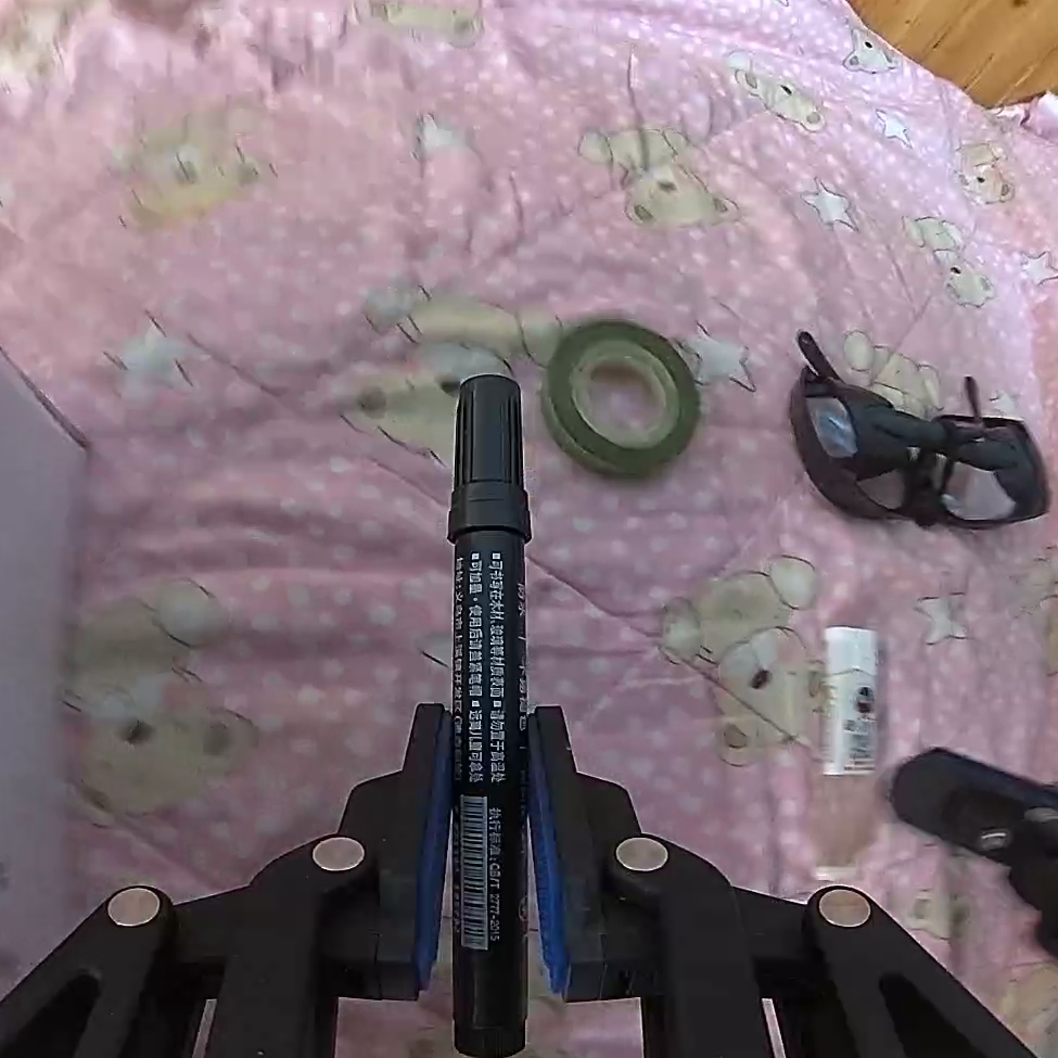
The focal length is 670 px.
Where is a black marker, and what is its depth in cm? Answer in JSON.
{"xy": [486, 576], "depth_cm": 11.2}
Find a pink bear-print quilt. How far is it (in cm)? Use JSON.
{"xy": [292, 250], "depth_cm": 19.1}
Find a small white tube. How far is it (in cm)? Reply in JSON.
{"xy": [853, 702], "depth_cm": 19.1}
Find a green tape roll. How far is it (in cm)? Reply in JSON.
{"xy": [621, 396], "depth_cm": 19.3}
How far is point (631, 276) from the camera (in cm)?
21.1
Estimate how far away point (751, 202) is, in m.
0.233
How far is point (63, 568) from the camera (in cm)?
14.7
